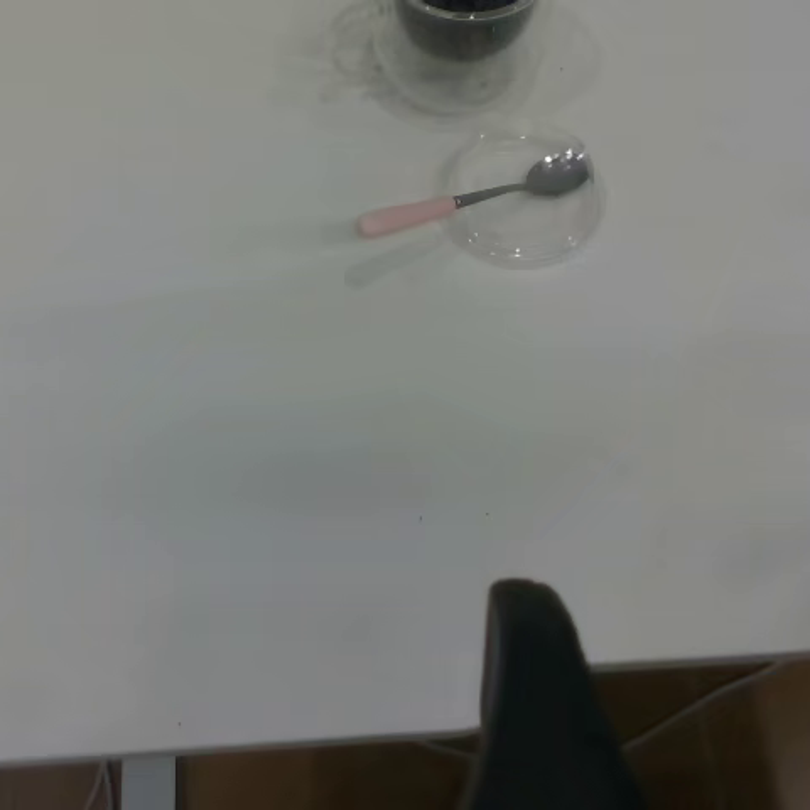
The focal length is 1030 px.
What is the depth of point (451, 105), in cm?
59.5
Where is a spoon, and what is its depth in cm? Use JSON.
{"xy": [559, 172], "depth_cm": 56.6}
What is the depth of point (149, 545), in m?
0.488
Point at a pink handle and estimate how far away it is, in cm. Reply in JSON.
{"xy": [387, 220], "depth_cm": 55.9}
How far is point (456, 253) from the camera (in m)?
0.553
